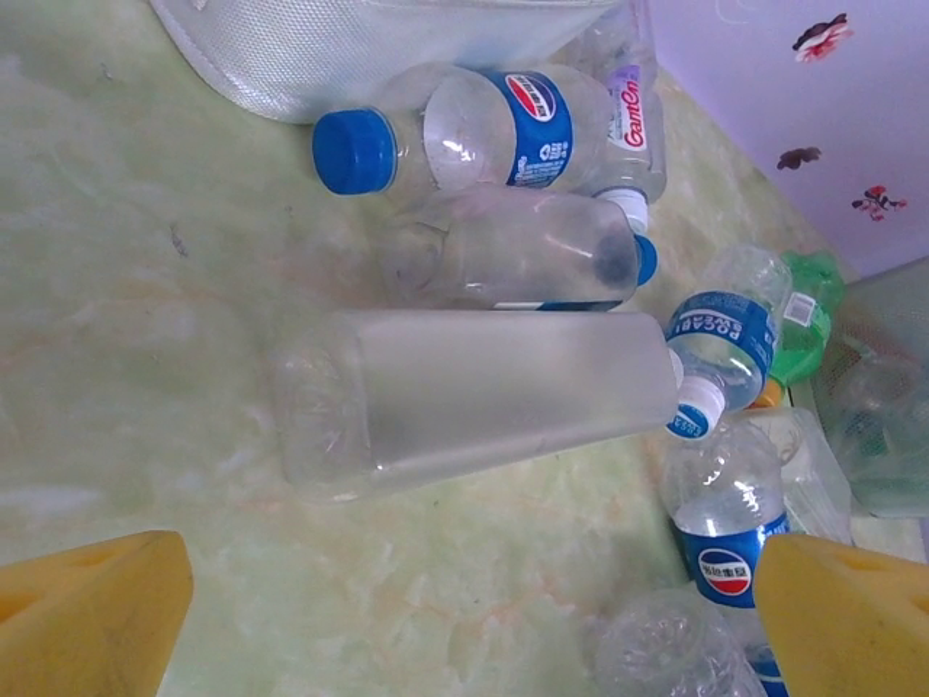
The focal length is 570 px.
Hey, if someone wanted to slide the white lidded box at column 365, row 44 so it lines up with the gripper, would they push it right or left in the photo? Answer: right
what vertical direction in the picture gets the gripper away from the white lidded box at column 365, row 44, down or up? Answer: down
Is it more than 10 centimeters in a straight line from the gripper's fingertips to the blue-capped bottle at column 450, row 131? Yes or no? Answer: yes
